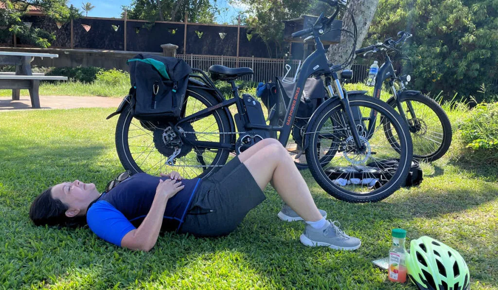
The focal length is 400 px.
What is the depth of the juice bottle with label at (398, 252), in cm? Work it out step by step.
Endpoints: (397, 228), (397, 282)
Actual size ≈ 29.2 cm
Size in pixels = 282 - 228 = 54 px
Distance = focal length × actual size / size in pixels = 400 × 29.2 / 54 = 216.3 cm
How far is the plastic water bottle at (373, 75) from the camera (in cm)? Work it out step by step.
Endpoints: (376, 60), (369, 86)
Actual size ≈ 30.7 cm
Size in pixels = √((376 - 369)² + (86 - 60)²) = 27 px
Distance = focal length × actual size / size in pixels = 400 × 30.7 / 27 = 454.8 cm
